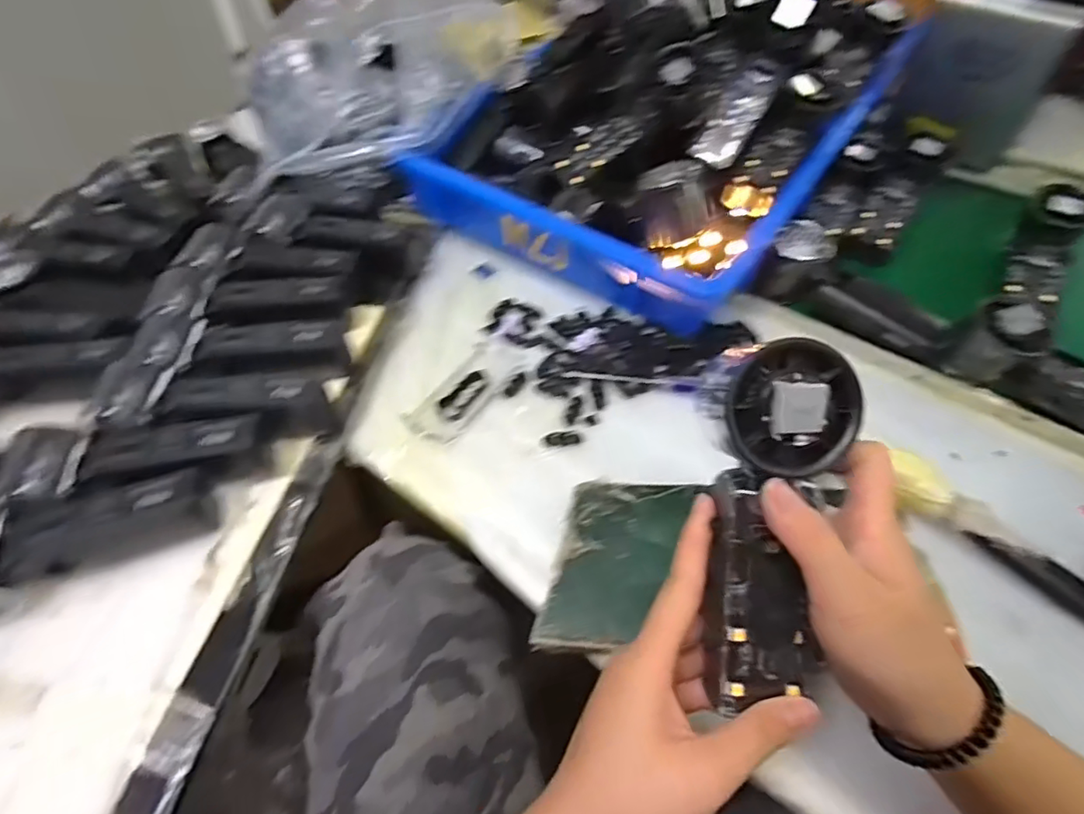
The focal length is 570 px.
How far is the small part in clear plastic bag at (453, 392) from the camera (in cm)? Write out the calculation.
Edge pixels: (407, 426), (491, 347)
Real span ≈ 9.4 cm
Apparent span = √((491 − 407)² + (426 − 347)²) = 115 px
Distance from the camera = focal length × real span ÷ apparent span = 570 × 9.4 ÷ 115 = 46.6 cm
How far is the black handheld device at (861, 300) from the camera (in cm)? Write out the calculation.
Edge pixels: (769, 250), (946, 332)
Real span ≈ 16.8 cm
Apparent span = √((946 − 769)² + (332 − 250)²) = 195 px
Distance from the camera = focal length × real span ÷ apparent span = 570 × 16.8 ÷ 195 = 49.1 cm
